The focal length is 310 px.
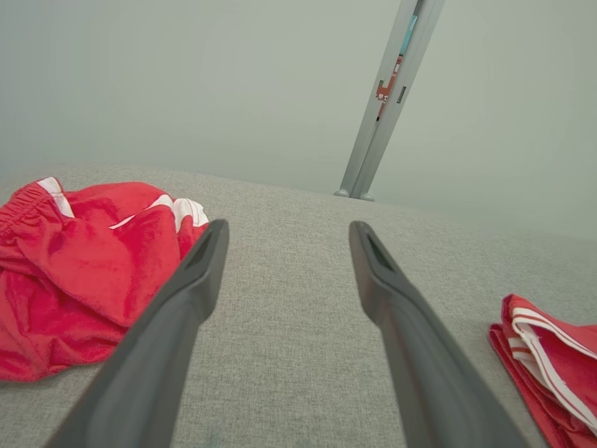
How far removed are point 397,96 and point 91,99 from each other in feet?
2.137

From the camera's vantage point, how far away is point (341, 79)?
61.9 centimetres

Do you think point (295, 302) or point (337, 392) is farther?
point (295, 302)

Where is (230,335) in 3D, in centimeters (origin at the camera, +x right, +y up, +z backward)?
(-4.7, -7.7, -20.9)

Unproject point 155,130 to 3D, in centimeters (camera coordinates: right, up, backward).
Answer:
(-31.8, 20.8, -64.8)

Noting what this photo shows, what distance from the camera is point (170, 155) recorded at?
2.235 ft

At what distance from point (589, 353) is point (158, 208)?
1.078ft

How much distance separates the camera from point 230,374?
189 millimetres

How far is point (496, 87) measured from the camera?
650 mm

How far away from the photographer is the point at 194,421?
16.5 centimetres

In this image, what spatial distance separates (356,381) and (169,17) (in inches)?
25.71

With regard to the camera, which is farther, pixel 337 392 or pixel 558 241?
pixel 558 241

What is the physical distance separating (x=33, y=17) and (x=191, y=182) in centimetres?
51.2

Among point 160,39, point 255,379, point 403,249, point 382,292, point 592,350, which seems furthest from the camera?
point 160,39

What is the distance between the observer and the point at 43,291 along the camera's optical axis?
18.1 centimetres

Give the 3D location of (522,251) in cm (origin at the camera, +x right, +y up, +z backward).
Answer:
(30.0, -3.6, -41.9)

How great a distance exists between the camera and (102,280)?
18.6 centimetres

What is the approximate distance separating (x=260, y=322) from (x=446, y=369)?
6.99 inches

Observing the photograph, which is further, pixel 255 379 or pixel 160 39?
pixel 160 39

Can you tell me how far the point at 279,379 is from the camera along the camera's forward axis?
0.194m

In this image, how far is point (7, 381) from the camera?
0.154m

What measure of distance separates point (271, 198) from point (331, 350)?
21.5 cm

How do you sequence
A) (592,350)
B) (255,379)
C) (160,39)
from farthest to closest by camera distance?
1. (160,39)
2. (592,350)
3. (255,379)
